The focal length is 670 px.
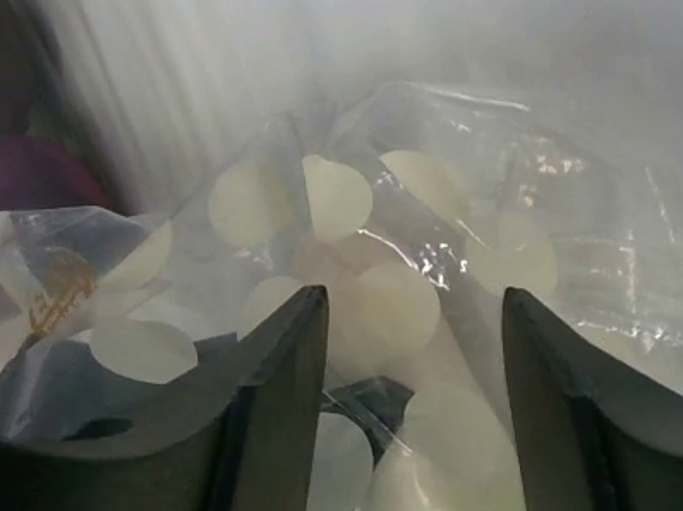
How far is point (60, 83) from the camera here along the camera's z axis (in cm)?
34.6

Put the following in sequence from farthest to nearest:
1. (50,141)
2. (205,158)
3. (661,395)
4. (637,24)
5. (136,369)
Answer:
(50,141) → (205,158) → (136,369) → (637,24) → (661,395)

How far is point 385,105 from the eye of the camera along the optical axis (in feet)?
0.745

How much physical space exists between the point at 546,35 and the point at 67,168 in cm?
22.5

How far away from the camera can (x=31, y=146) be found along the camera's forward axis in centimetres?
31.3

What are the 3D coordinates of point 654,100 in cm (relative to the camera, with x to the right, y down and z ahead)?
(8.5, -4.2, 17.2)

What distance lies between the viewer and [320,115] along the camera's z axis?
0.814ft

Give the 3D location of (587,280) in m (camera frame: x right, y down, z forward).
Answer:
(0.074, 0.008, 0.196)

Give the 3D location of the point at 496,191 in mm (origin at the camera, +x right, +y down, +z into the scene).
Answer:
(49, -20, 206)

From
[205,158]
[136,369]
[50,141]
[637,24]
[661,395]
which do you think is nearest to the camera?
[661,395]

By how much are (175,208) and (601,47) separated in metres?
0.206

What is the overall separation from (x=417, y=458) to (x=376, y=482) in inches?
0.51

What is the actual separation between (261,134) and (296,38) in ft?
0.138

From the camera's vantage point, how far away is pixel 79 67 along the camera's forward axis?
0.334 metres

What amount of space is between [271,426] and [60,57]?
301 mm

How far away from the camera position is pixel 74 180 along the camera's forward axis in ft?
1.034

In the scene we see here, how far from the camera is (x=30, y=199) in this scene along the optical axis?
0.302 m

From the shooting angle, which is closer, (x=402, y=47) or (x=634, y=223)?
(x=634, y=223)

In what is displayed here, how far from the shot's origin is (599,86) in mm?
180

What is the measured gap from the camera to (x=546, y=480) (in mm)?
100

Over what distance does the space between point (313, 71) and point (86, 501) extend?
0.210m

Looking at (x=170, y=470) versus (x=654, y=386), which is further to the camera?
(x=654, y=386)

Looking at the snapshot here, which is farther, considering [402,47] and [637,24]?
[402,47]
